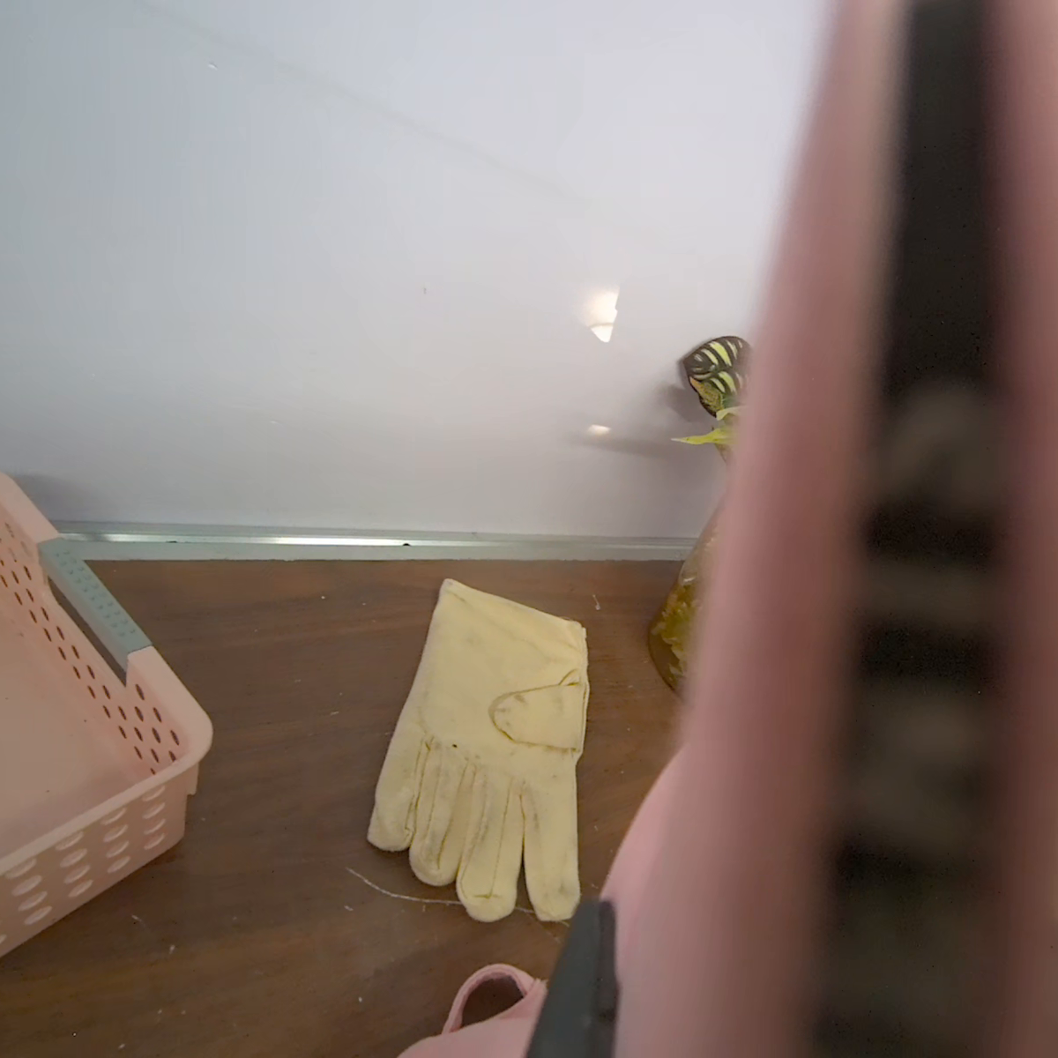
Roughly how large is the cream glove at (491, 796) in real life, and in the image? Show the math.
Actual size: about 22.6 cm
Edge pixels: (459, 897), (551, 615)
Size in the image = sqrt((551 - 459)^2 + (897 - 615)^2) = 297 px
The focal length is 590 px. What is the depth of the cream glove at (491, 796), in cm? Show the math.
Depth = focal length * actual size / size in the image = 590 * 22.6 / 297 = 44.9 cm
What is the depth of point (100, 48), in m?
0.268
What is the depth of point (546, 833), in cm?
38.6
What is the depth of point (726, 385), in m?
0.513
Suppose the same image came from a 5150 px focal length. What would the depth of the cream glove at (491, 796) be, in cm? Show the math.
Depth = focal length * actual size / size in the image = 5150 * 22.6 / 297 = 391.9 cm
